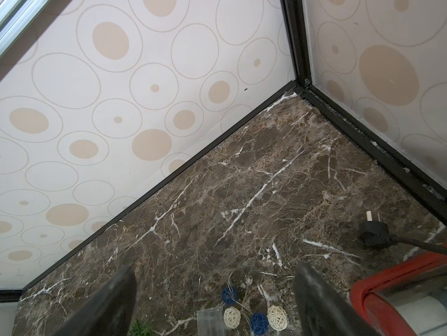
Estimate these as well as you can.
- remaining TCP advance to the lights at pixel (251, 318) (mm): 136
- the lights at pixel (251, 318) left-right offset relative to the gripper (mm; use signs: + is left): -64
